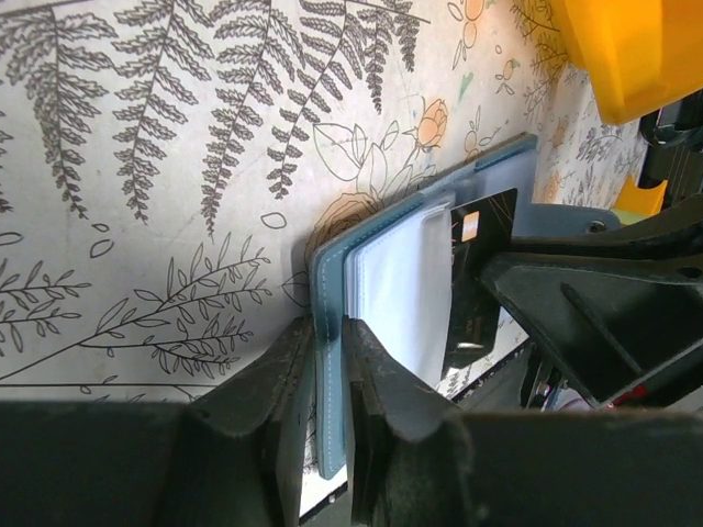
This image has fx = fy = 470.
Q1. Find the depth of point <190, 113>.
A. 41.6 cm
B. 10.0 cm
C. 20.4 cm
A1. B

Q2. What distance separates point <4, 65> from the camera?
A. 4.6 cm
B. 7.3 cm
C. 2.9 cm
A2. B

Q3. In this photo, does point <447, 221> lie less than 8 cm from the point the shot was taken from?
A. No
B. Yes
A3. A

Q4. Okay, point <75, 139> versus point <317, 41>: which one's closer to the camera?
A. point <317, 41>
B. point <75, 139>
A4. B

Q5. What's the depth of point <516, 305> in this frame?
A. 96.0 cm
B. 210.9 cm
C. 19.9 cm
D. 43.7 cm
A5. C

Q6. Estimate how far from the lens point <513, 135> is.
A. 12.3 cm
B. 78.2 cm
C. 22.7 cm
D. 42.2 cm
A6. C

